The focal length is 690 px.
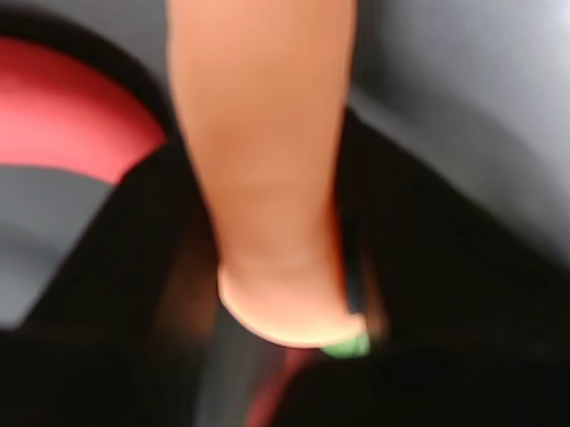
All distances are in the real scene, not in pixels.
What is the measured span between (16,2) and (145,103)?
47 mm

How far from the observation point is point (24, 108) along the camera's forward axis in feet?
0.52

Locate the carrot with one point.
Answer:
(259, 45)

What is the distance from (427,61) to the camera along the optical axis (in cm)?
16.3

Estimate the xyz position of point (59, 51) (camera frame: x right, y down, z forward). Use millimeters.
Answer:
(-62, -43, 174)

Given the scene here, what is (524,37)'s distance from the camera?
0.15 metres

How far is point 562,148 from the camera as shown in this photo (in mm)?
182

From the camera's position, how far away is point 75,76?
16.5 centimetres

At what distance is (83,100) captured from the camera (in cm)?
16.4

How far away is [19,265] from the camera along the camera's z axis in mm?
278

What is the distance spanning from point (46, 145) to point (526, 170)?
13.4cm

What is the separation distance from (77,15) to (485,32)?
0.10m

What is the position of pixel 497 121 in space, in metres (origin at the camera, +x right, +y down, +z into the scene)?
(0.057, -0.024, 0.177)

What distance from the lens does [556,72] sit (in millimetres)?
160
